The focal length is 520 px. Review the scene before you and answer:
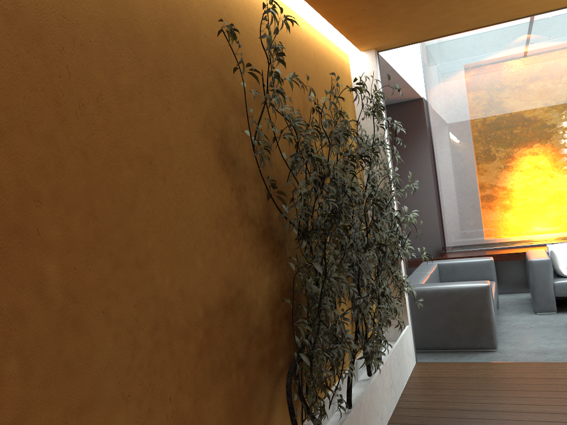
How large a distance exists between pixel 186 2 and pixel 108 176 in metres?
1.02

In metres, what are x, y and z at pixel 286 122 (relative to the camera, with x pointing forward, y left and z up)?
(3.04, -0.02, 0.52)

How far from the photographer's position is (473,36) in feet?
26.0

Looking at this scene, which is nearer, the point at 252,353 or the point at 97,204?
the point at 97,204

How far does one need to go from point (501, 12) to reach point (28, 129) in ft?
13.2

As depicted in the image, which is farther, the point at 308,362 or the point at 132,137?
the point at 308,362

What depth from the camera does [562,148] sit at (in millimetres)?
7573

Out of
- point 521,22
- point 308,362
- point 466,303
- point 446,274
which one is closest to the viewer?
point 308,362

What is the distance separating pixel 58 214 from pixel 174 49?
986mm

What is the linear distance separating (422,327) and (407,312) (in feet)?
1.69

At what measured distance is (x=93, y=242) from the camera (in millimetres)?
1647

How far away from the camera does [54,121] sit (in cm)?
156

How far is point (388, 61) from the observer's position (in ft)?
18.0

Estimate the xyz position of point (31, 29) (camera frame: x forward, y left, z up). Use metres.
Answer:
(1.52, 0.73, 0.53)

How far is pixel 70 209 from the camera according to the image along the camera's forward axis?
158 centimetres

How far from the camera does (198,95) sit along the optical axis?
2.34m

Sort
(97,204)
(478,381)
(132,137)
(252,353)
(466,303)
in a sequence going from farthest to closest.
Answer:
(466,303) → (478,381) → (252,353) → (132,137) → (97,204)

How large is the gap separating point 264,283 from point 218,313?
1.63 ft

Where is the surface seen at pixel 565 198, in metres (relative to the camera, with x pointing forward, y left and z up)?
(7.60, -4.08, 0.20)

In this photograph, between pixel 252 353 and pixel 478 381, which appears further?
pixel 478 381

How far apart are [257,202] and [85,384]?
1.43 meters

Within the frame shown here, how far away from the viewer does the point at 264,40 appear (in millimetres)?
3123

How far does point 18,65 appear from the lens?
1460 millimetres
